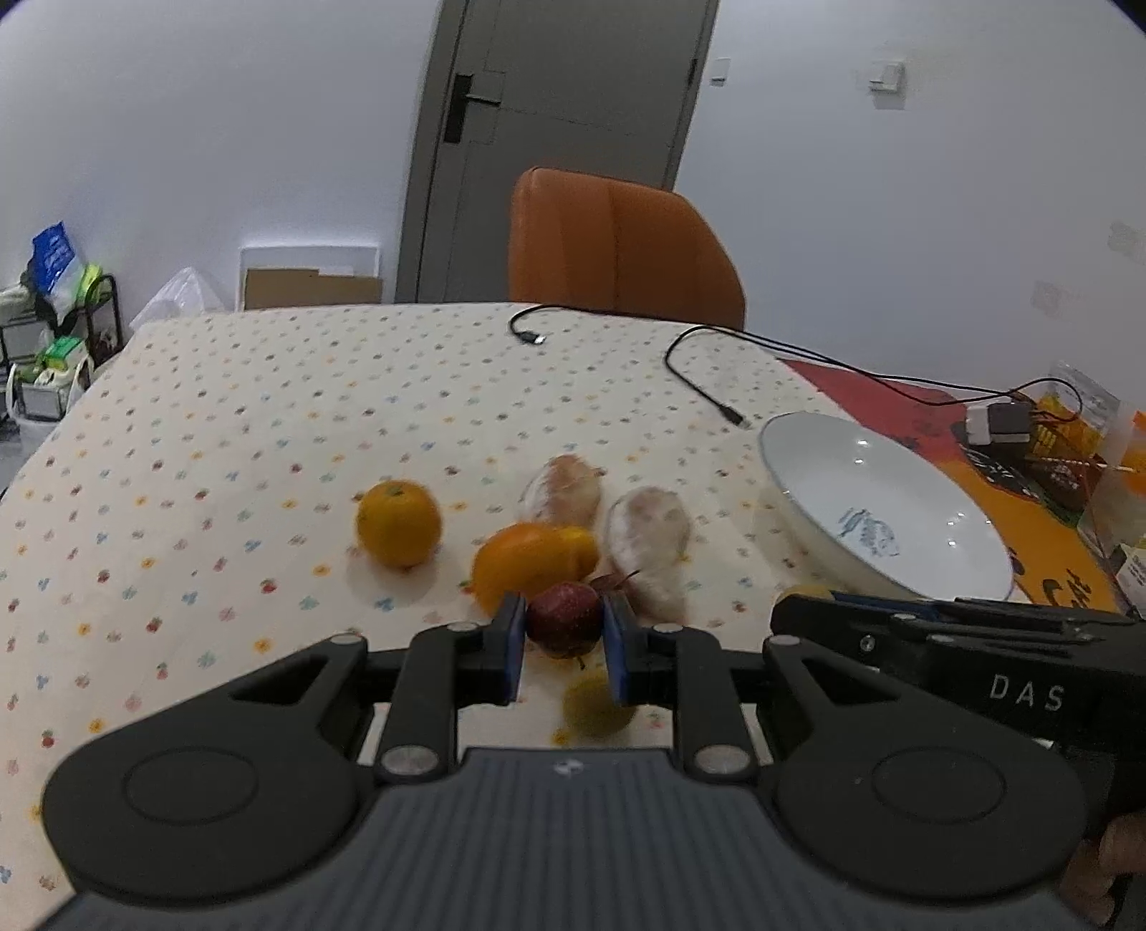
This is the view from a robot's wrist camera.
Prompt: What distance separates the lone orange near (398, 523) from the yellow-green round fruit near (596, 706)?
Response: about 10.9cm

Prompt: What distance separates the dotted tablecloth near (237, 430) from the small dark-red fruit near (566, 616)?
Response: about 26.1cm

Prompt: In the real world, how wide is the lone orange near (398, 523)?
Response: about 3.9cm

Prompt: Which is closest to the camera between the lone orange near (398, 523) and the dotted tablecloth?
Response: the lone orange

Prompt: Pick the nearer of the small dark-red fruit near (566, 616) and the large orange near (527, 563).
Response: the small dark-red fruit

